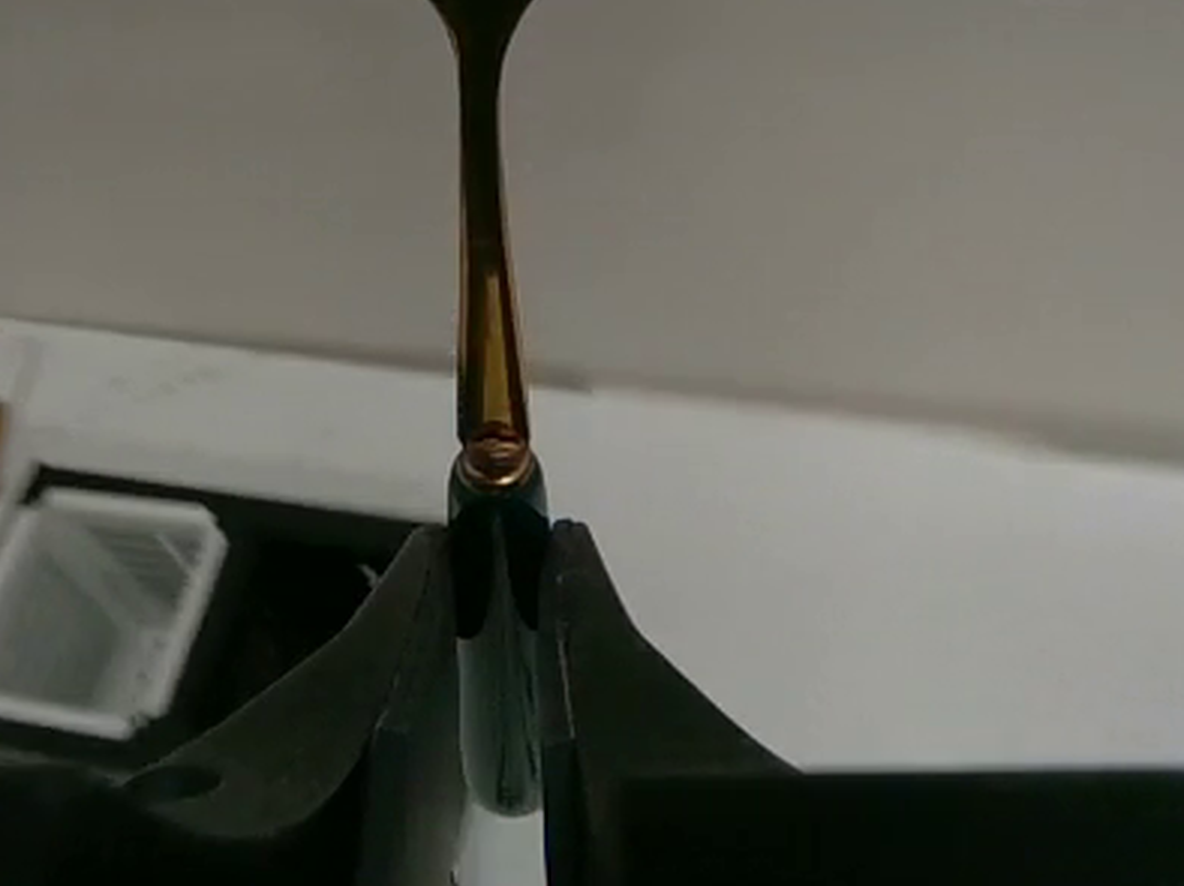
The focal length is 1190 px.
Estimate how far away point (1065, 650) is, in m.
0.50
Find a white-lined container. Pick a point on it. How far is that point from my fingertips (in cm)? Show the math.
Where the fingertips would meet: pixel (508, 553), depth ≈ 14.9 cm
White-lined container: pixel (73, 644), depth ≈ 47.9 cm
Ahead = object depth - fingertip depth = 47.9 - 14.9 = 33.0 cm
Right of the fingertips ≈ -18.8 cm
Down from the fingertips ≈ 8.0 cm
Total distance = √(ahead² + right² + down²) = √(33.0² + (-18.8)² + 8.0²) = 38.8 cm
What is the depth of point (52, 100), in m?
0.52
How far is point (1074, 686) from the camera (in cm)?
49.0
